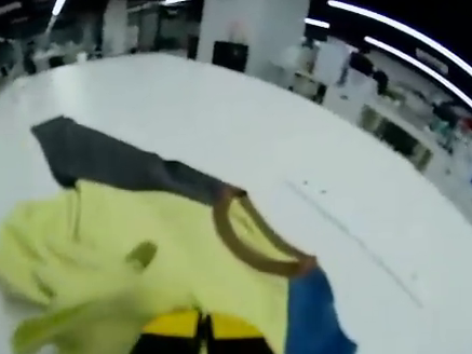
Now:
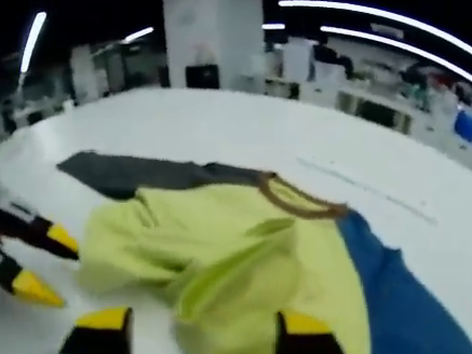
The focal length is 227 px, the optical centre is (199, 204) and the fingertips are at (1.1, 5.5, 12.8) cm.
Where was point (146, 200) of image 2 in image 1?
[81, 194]
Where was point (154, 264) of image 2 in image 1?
[32, 279]
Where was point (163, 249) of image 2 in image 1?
[45, 265]
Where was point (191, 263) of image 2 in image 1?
[58, 294]
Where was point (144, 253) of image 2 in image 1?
[30, 260]
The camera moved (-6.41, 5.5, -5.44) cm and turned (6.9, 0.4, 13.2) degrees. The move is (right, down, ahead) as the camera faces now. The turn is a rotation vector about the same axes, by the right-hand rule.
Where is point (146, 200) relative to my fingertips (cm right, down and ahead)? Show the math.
In image 1: (81, 194)
Lens distortion: too large to triangulate
Depth by eye: about 28.7 cm
Right of the camera = (x - centre x) * depth / focal length = (146 - 199) * 28.7 / 227 = -6.7 cm
Down from the camera = (y - centre y) * depth / focal length = (200 - 204) * 28.7 / 227 = -0.5 cm
Offset = (right, down, depth) - fingertips = (-6.7, -0.5, 28.7) - (1.1, 5.5, 12.8) = (-7.8, -6.0, 15.9) cm
Between the fingers? no
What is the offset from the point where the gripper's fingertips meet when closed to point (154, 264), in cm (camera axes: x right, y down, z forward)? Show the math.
In image 1: (32, 279)
Lens distortion: too large to triangulate
Depth by eye: about 18.6 cm
Right of the camera: about -3.8 cm
Down from the camera: about 5.2 cm
Offset = (right, down, depth) - fingertips = (-3.8, 5.2, 18.6) - (1.1, 5.5, 12.8) = (-4.9, -0.3, 5.8) cm
Between the fingers? no
